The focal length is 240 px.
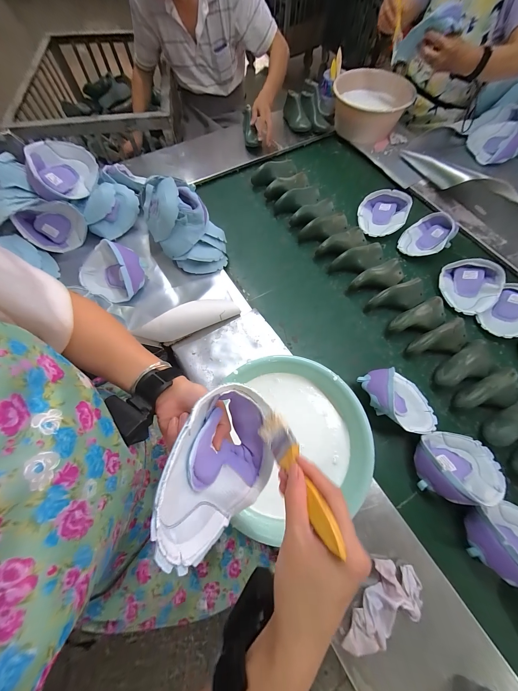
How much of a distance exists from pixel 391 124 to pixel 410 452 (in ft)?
4.021

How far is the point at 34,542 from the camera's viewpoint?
0.158 meters

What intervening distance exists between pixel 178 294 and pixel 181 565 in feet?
1.999

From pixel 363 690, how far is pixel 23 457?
2.062ft

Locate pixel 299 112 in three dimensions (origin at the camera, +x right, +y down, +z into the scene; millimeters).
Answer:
(166, -959, 968)

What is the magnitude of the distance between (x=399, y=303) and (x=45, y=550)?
0.788m

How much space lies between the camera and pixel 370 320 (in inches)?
26.88

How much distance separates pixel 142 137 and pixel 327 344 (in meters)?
1.118

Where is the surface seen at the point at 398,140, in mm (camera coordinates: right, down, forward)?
(583, -855, 982)

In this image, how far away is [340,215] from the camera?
0.797 meters

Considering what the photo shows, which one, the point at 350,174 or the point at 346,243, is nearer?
the point at 346,243

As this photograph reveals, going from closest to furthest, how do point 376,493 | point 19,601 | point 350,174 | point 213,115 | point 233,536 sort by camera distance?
point 19,601
point 233,536
point 376,493
point 350,174
point 213,115

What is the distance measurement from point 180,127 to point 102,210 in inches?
32.18

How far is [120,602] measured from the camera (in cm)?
31.6

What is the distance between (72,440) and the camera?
197 mm

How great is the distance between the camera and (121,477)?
0.240 m

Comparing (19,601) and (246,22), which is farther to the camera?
(246,22)

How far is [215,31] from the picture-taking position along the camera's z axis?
91.5 centimetres

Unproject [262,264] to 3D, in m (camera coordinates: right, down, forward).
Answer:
(0.010, -0.259, 0.752)

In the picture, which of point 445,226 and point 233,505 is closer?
point 233,505

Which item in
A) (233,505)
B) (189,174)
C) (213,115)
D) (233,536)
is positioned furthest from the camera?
(213,115)

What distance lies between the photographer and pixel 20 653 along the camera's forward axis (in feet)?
0.436

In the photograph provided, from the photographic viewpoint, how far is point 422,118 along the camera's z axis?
3.443ft
